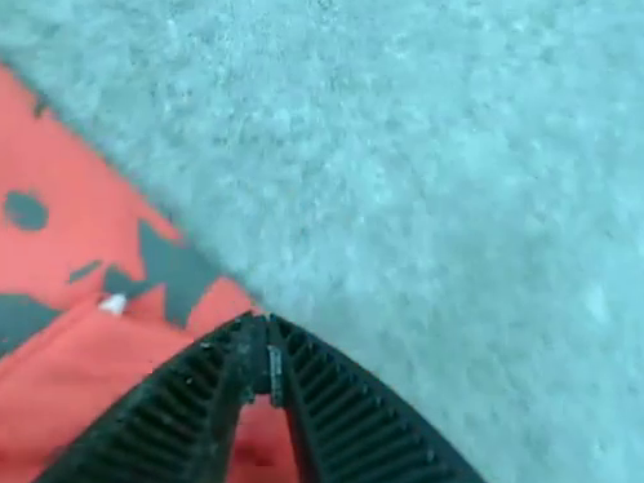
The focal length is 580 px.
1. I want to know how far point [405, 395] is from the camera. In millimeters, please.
It's 202 millimeters away.
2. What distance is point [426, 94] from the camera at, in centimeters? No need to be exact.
The depth is 18 centimeters.
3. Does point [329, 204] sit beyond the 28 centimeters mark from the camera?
No
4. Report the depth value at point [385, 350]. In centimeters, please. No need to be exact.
About 19 centimeters.
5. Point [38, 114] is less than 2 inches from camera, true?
No
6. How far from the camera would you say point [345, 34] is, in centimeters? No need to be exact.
Its depth is about 17 centimeters.
